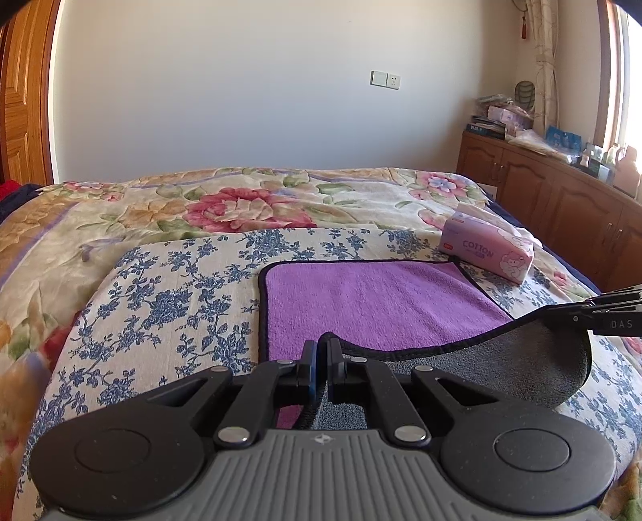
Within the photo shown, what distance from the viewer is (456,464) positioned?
0.05 metres

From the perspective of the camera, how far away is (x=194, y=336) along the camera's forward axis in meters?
0.26

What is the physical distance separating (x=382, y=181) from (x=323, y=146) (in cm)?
83.4

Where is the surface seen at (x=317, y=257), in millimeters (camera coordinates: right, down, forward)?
(-8, -29, 416)

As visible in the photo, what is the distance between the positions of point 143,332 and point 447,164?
1.93 meters

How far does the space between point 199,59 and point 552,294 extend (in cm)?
166.8

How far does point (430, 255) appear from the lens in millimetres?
457

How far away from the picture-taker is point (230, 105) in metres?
1.29

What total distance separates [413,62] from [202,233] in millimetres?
1613

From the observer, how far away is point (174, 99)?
118.7 centimetres

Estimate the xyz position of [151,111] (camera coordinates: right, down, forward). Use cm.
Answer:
(-89.5, -86.7, 118.4)

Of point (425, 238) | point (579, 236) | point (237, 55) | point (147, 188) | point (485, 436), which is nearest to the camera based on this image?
point (485, 436)

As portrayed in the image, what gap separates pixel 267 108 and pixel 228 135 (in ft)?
0.81

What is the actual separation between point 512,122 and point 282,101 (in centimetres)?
130.2

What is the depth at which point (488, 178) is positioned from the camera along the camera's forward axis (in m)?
1.47

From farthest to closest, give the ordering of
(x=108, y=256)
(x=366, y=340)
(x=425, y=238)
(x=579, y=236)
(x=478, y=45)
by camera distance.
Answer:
(x=478, y=45), (x=579, y=236), (x=425, y=238), (x=108, y=256), (x=366, y=340)

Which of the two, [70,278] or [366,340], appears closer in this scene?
[366,340]

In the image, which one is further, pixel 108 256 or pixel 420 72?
pixel 420 72

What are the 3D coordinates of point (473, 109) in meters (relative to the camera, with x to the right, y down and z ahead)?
(0.960, -1.082, 1.522)

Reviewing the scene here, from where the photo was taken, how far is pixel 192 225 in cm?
51.9

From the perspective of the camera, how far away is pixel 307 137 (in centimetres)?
147.6

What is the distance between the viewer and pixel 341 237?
47.0 centimetres

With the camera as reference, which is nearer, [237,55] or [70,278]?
[70,278]
